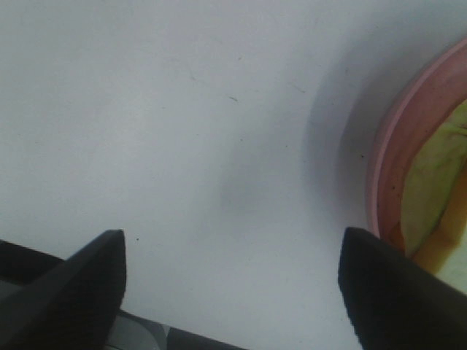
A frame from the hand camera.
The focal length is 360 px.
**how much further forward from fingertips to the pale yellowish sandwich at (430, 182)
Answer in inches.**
3.8 in

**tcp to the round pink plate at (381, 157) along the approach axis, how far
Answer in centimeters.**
9.2 cm

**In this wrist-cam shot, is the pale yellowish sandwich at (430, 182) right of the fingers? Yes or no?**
yes

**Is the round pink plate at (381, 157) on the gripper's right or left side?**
right

